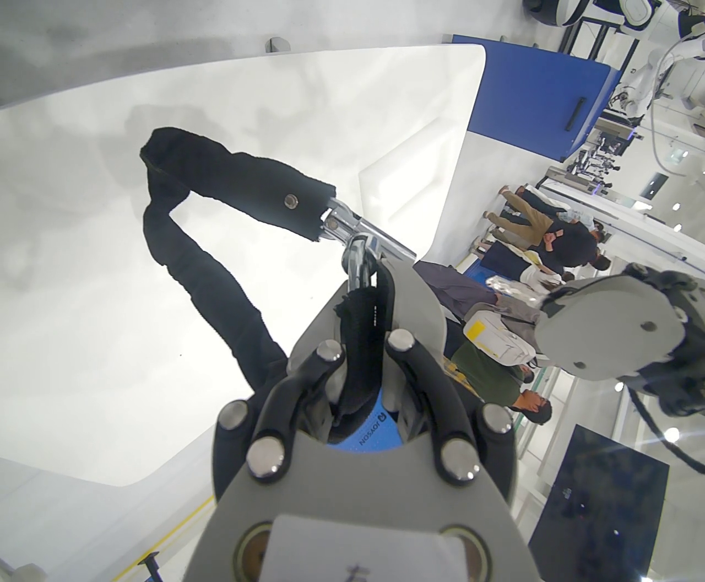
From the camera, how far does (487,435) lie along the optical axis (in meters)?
0.065

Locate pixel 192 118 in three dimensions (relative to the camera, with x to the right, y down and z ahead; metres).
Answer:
(-0.168, -0.155, 0.241)

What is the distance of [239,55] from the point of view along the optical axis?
722 millimetres

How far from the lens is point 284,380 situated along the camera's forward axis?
0.076m

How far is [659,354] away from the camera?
0.338 ft

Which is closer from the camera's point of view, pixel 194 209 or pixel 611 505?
pixel 194 209

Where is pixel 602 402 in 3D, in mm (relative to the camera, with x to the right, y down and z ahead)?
(3543, 1866, 3830)

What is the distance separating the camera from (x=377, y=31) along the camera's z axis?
1.019m

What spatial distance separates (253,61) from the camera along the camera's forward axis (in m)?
0.252

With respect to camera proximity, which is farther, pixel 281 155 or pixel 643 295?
pixel 281 155

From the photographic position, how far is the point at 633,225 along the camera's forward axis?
4.122m

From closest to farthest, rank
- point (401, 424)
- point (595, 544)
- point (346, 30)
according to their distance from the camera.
point (401, 424)
point (346, 30)
point (595, 544)

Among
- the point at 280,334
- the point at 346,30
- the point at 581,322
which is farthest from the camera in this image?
the point at 346,30

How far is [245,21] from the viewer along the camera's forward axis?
2.255 ft

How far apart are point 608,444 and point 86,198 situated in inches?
184.05

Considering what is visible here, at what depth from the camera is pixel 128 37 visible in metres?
0.532

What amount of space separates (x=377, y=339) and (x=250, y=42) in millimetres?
1010

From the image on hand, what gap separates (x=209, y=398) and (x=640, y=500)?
447.9 cm

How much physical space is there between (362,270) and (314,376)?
0.167ft

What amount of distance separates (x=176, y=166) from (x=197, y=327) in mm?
318

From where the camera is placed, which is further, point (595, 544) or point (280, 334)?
point (595, 544)

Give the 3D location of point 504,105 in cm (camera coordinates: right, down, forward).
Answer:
(72.4, -90.1, 135.6)

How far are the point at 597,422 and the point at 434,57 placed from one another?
5164 mm
